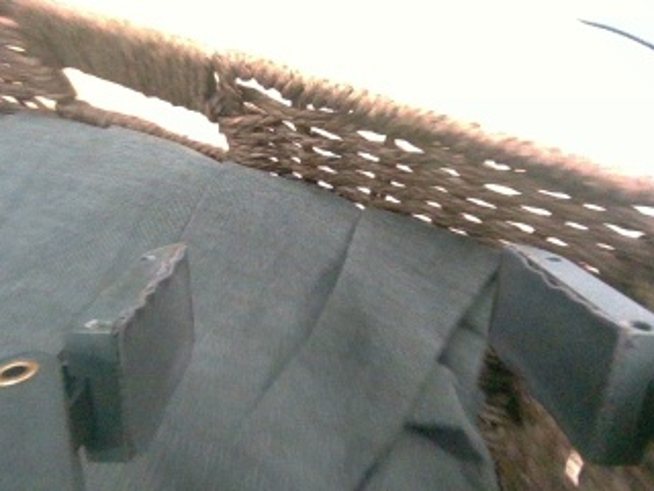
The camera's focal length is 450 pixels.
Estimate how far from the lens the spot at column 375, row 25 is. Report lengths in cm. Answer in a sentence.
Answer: The spot at column 375, row 25 sits 32.2 cm from the camera.
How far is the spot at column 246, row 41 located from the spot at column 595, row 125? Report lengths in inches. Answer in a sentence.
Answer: The estimated distance from the spot at column 595, row 125 to the spot at column 246, row 41 is 9.3 in.
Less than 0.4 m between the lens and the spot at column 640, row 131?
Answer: Yes
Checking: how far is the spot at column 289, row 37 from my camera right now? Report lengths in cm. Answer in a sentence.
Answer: The camera is separated from the spot at column 289, row 37 by 31.4 cm.
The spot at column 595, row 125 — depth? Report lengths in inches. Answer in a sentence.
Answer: Measured from the camera, the spot at column 595, row 125 is 11.2 in away.
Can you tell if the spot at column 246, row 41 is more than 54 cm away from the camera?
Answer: No
